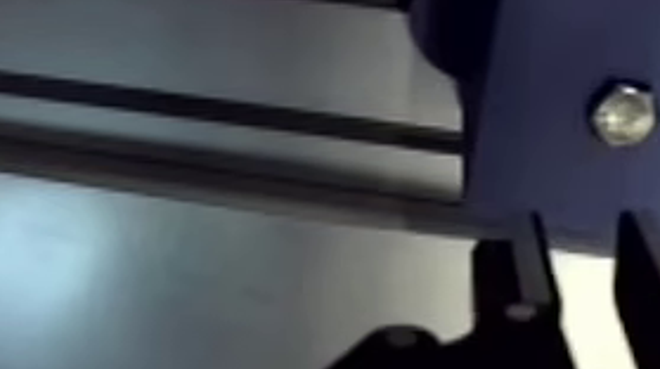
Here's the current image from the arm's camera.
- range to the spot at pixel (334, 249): 0.33 meters
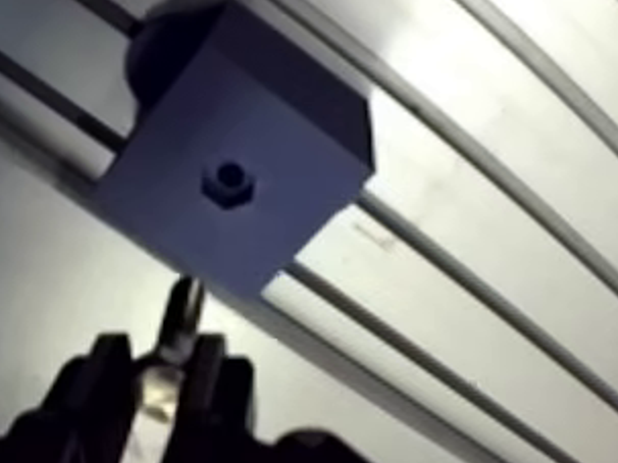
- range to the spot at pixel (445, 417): 0.42 meters
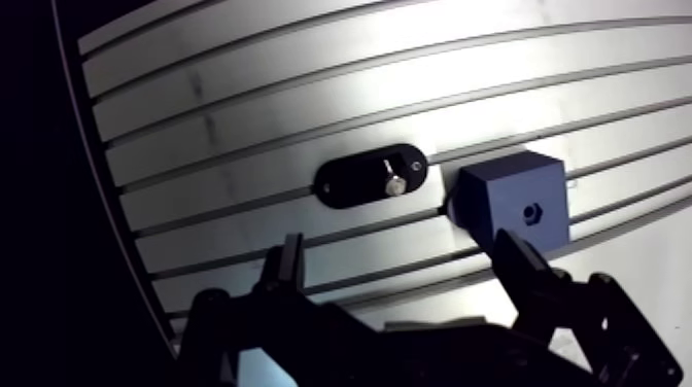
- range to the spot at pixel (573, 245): 0.37 meters
